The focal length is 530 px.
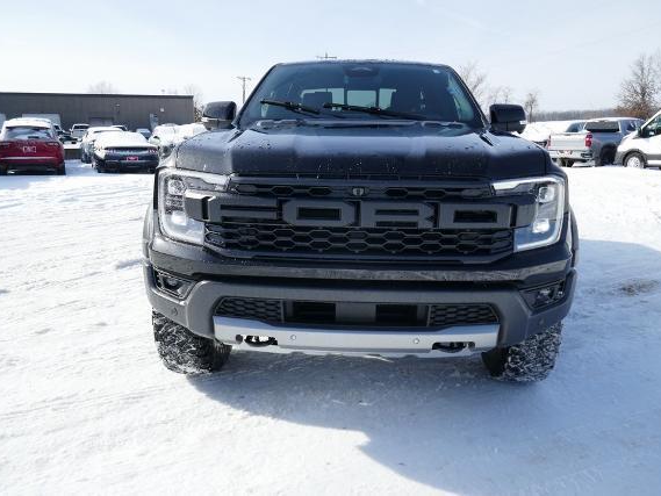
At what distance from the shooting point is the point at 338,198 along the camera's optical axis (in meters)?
2.15

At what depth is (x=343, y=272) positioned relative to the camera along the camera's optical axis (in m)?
2.14

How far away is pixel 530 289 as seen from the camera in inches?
87.1

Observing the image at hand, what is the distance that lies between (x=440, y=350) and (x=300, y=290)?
0.64 m

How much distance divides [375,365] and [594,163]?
1785 centimetres

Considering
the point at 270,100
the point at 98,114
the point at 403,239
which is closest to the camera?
the point at 403,239

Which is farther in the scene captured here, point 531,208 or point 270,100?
point 270,100

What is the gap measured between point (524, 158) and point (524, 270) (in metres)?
0.49

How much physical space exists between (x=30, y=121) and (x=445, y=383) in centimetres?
1605

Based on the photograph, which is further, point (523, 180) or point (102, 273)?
point (102, 273)

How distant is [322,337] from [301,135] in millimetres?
1002

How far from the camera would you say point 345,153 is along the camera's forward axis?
2.21 meters

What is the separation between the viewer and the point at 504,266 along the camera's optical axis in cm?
215

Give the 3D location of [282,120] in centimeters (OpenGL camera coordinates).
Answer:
(-29, 77, -319)

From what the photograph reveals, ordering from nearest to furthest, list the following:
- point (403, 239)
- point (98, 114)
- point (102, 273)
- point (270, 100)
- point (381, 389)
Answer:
point (403, 239) < point (381, 389) < point (270, 100) < point (102, 273) < point (98, 114)

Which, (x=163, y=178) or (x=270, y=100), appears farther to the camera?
(x=270, y=100)

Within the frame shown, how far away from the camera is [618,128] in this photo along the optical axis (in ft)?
61.8

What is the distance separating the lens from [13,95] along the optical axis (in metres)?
59.3

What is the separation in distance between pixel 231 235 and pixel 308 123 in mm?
1038

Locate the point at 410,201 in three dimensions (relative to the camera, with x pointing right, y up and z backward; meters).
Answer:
(0.32, 0.19, -2.14)

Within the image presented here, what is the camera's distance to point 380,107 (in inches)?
132

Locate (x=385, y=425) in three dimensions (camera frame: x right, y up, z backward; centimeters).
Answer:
(25, -81, -240)

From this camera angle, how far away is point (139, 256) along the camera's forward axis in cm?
530
